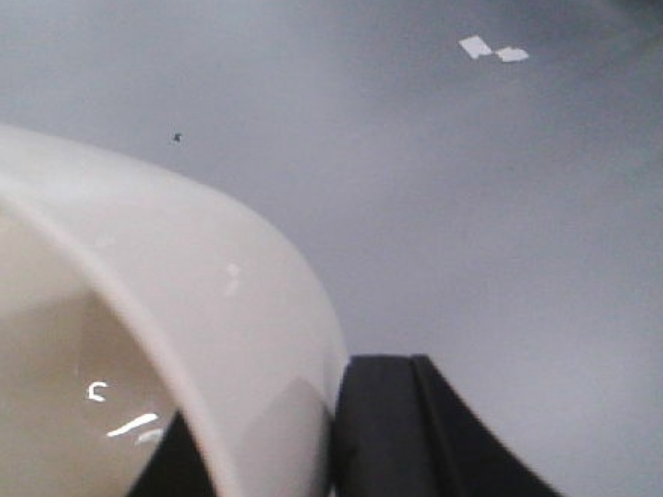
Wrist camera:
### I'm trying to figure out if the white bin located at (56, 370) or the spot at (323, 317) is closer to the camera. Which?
spot at (323, 317)

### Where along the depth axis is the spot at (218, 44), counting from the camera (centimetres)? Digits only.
166.2

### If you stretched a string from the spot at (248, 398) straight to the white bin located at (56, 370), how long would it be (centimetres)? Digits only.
9.8

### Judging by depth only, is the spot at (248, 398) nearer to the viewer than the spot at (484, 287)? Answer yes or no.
yes

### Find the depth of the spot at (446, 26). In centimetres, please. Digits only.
165.4

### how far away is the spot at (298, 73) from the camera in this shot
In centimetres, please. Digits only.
159.9

